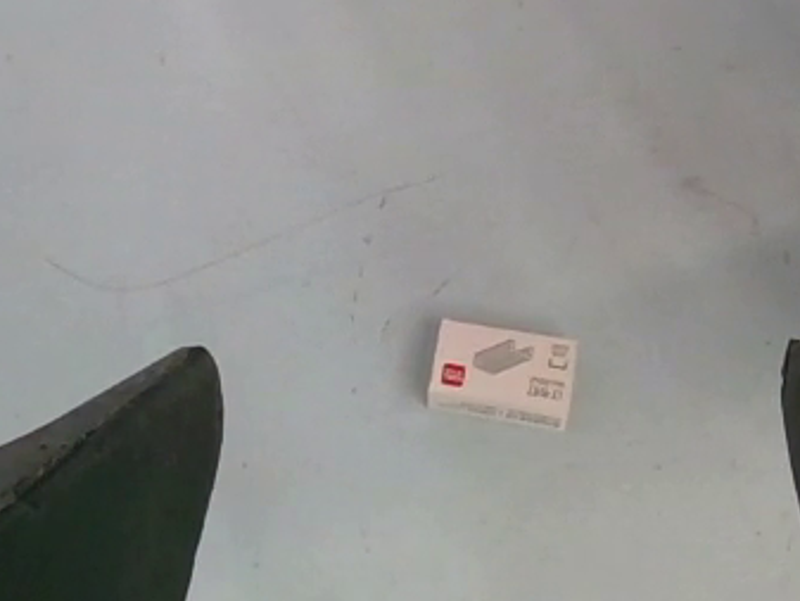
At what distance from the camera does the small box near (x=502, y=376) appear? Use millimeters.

392 millimeters

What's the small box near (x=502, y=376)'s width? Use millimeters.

35 millimeters

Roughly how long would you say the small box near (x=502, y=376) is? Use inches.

2.1 inches

